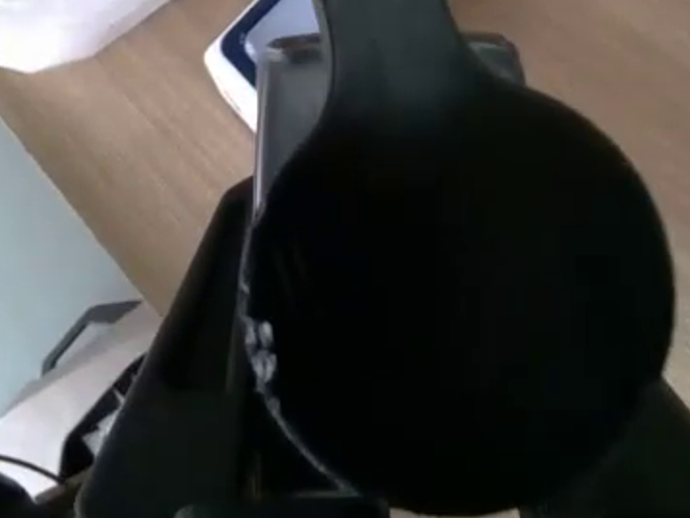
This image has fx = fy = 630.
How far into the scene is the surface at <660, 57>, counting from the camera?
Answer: 41 cm
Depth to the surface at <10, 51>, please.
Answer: 43 cm
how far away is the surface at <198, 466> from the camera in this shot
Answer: 7 cm
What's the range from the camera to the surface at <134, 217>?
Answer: 44 cm
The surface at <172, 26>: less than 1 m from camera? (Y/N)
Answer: Y
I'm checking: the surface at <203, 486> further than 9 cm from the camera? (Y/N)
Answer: N
